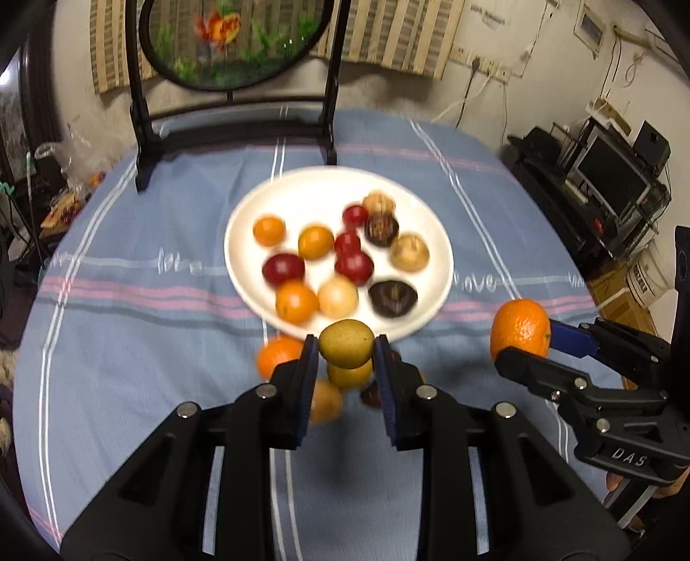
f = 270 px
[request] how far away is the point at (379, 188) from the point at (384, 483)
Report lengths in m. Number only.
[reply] 0.348
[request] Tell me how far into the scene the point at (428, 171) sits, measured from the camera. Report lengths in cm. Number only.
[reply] 43.5
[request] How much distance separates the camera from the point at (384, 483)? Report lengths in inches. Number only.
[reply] 6.7
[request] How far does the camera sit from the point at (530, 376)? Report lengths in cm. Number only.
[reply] 9.6
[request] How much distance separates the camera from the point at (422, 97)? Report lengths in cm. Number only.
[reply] 92.4
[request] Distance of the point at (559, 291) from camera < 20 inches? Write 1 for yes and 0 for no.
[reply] 1
